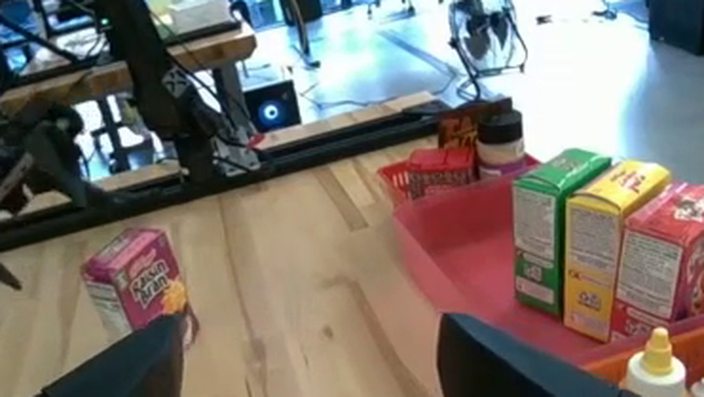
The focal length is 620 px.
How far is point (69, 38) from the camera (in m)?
2.380
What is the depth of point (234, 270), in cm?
70.3
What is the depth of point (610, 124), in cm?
261.7
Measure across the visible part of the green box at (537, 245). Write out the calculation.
True size: about 13.2 cm
Edge pixels: (520, 299), (570, 149)
Size in the image = sqrt((570 - 520)^2 + (299 - 149)^2) = 158 px
